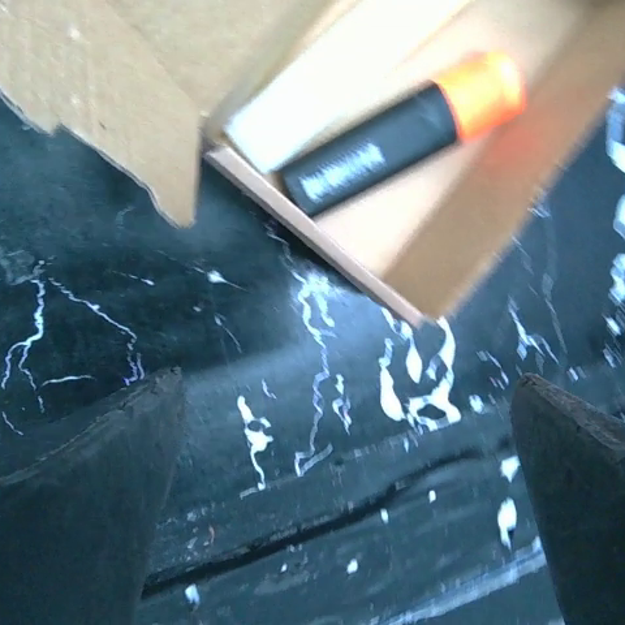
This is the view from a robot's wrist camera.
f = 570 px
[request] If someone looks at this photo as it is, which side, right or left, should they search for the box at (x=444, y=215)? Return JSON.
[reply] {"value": "right"}
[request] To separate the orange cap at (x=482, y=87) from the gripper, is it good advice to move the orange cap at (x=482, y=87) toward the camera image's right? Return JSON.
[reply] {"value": "yes"}
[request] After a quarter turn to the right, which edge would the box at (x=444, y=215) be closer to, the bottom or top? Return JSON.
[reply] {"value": "bottom"}
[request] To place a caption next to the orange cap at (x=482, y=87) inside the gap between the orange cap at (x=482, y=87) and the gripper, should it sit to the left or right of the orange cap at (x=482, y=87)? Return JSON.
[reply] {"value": "left"}
